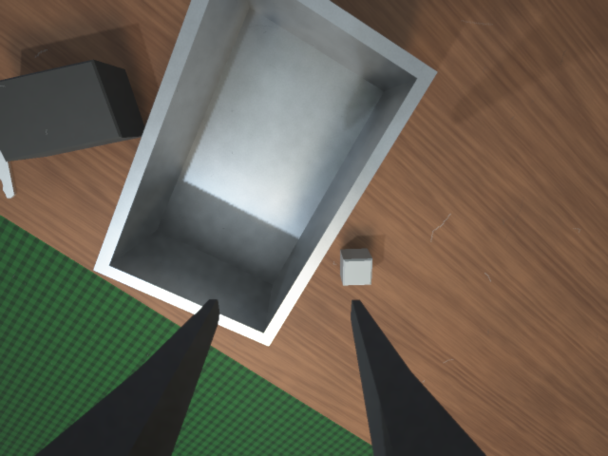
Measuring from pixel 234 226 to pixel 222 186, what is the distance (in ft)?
0.104

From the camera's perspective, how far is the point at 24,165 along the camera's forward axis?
8.75 inches

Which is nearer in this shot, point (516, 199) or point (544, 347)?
point (516, 199)

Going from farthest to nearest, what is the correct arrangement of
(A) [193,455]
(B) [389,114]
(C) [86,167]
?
(A) [193,455] → (C) [86,167] → (B) [389,114]

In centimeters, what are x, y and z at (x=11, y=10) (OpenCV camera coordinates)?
(-18.3, -13.6, 19.2)

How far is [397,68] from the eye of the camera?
149 mm

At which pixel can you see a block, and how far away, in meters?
[66,110], 0.178 meters

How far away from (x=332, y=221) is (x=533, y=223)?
179 millimetres

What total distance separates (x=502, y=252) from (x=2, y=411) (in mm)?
1728

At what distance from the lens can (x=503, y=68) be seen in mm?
205

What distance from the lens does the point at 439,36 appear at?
0.199 metres

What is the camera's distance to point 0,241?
37.00 inches

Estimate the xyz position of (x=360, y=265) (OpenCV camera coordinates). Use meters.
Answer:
(0.042, 0.028, 0.227)

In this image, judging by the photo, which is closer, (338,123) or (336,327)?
(338,123)

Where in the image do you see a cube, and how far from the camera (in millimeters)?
(355, 267), 227 millimeters

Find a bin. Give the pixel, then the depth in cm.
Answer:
[256, 155], 21.9 cm

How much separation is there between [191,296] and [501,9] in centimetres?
26.6

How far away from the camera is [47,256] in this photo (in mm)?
958

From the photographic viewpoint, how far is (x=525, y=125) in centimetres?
21.7

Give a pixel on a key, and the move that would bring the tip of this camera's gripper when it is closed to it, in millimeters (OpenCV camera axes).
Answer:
[7, 178], offset (-207, -70, 92)

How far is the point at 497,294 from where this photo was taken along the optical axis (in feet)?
0.855
